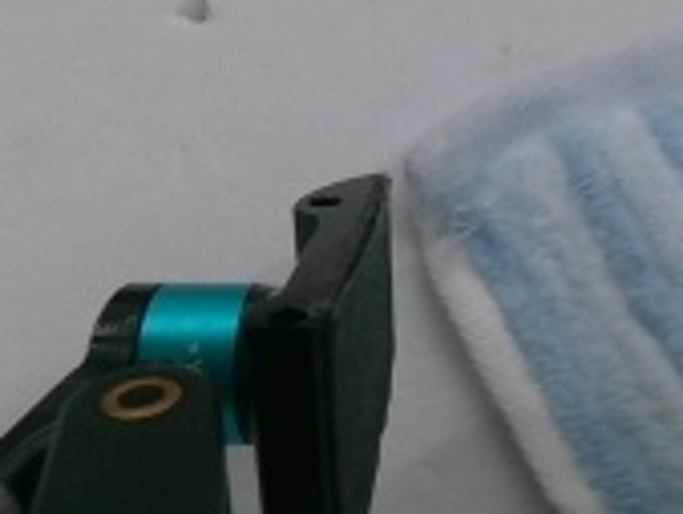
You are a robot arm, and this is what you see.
Question: I need to know: is the surface at (x=183, y=236) over 7.5cm from the camera?
Answer: yes

Question: What's the distance from my viewpoint to the surface at (x=612, y=228) (cm)?
Answer: 13.4cm

Question: How much distance separates the camera from the surface at (x=660, y=329) (cm)?
Answer: 12.6cm

Question: Not the pixel distance, the real one: how far is the surface at (x=373, y=143) from the surface at (x=280, y=503) (cm)?
Answer: 7.8cm

Question: closer one? the surface at (x=179, y=62) / the surface at (x=280, y=503)
Answer: the surface at (x=280, y=503)

Question: does the surface at (x=373, y=143) exceed 10cm in distance from the camera
Answer: yes

Question: Let me know the depth of the surface at (x=394, y=34). Answer in cm.
Answer: 15.5cm

Question: How far would I have to move to get from the surface at (x=394, y=34) to the surface at (x=183, y=236) in a straight line (cm)?
Answer: 5.2cm

